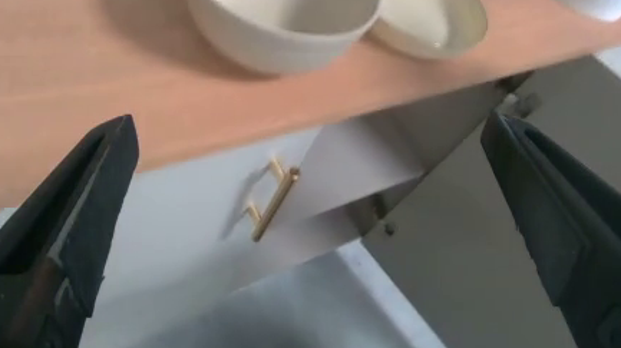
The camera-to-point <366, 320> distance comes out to 1160 millimeters.
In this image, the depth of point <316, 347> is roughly 1078 millimeters.
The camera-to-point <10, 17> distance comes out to 301 millimeters.
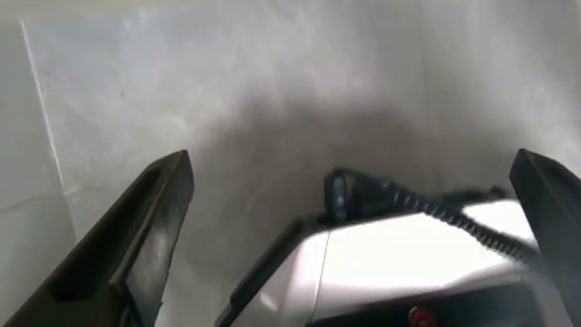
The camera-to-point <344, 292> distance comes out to 461 millimeters.
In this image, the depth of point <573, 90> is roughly 695 millimeters.
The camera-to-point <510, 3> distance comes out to 658 millimeters.
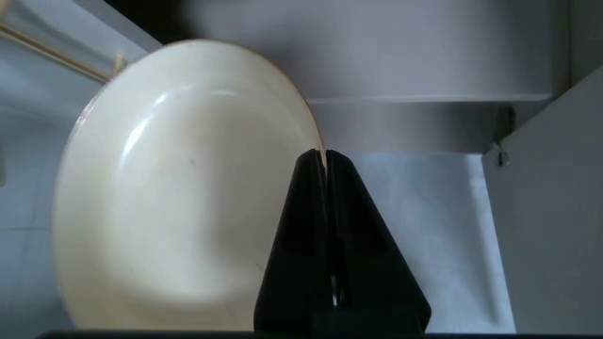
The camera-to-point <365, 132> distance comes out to 685 millimeters.
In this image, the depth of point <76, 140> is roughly 168 millimeters.
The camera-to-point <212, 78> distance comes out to 173 millimeters.
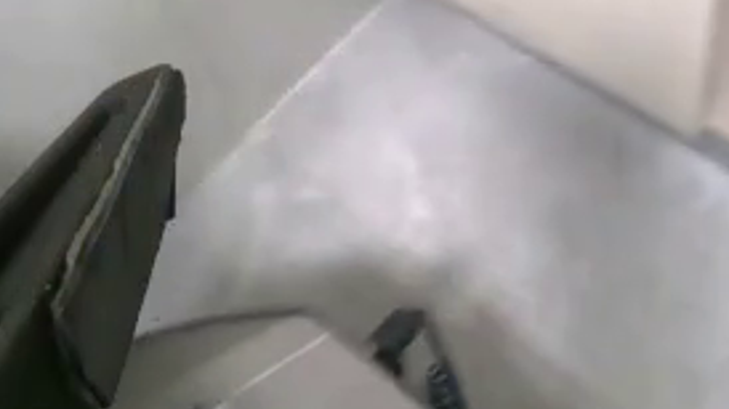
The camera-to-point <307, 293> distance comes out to 957 millimeters.
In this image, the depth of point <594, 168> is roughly 907 millimeters.
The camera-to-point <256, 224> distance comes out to 1005 millimeters.
